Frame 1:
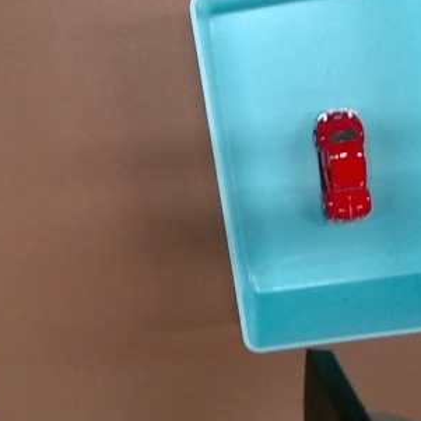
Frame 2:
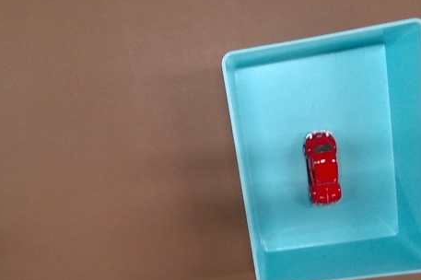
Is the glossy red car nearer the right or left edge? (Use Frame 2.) Right
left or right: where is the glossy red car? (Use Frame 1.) Right
